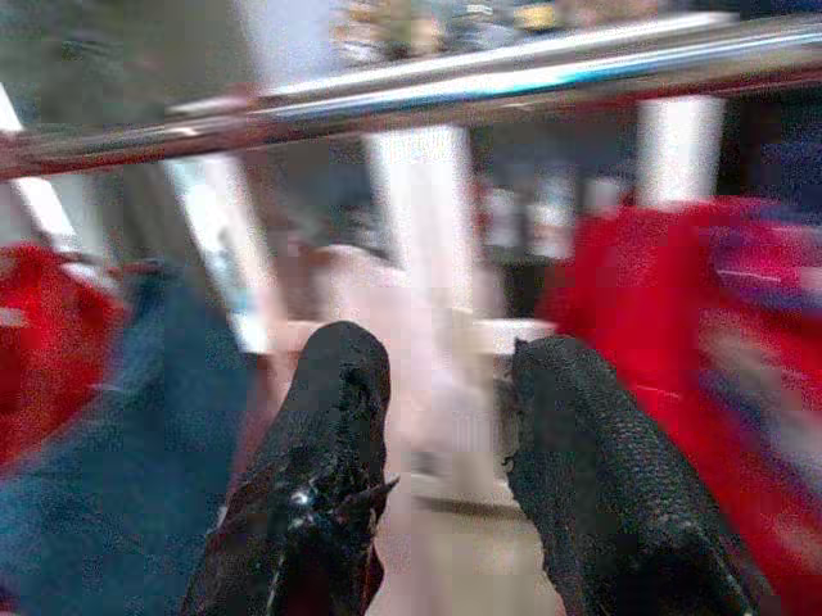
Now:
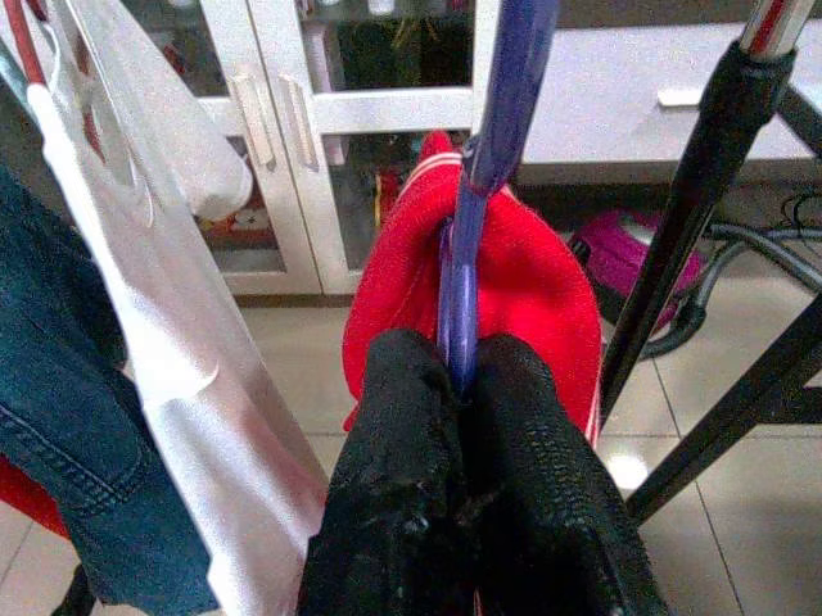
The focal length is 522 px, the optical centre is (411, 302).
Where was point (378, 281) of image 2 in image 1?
moved
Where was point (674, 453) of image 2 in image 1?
out of view
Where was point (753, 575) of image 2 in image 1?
out of view
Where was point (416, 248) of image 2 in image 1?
moved
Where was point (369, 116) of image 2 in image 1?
hidden
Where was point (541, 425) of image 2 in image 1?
on the gripper
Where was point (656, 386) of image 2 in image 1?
out of view
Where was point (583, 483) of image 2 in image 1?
on the gripper
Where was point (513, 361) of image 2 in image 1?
on the gripper
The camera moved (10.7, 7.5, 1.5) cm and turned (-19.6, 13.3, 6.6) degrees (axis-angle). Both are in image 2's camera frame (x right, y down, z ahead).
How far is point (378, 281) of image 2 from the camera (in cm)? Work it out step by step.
In image 1: it moved, so can't triangulate
Depth by eye: about 12.3 cm
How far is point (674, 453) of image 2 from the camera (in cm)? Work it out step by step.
In image 1: out of view, so can't triangulate
Depth by eye: about 54.8 cm
